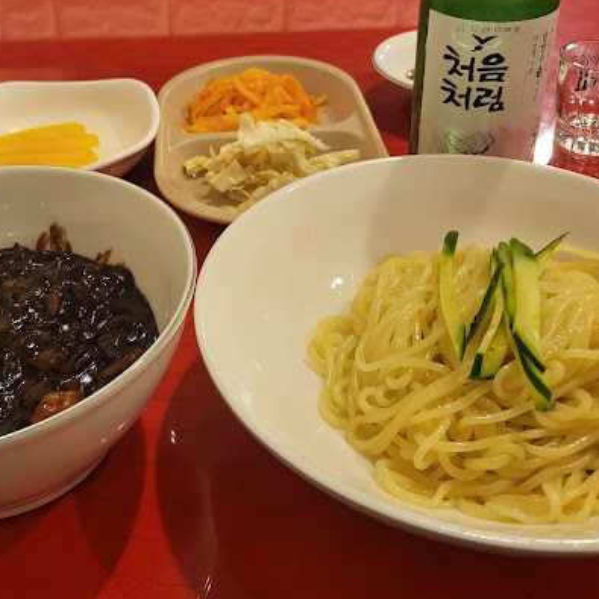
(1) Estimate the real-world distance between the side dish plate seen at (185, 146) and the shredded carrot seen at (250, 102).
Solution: 4.9 cm
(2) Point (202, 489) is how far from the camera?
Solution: 35.9 cm
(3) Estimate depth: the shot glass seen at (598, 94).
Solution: 51.7 cm
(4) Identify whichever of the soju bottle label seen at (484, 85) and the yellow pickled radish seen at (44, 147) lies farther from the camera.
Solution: the yellow pickled radish
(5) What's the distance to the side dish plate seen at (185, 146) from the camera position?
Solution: 50.9 cm
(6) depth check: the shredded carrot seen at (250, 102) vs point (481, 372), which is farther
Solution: the shredded carrot seen at (250, 102)
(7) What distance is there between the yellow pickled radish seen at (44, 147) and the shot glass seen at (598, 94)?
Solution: 27.2 cm
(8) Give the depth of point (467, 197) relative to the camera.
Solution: 42.6 cm
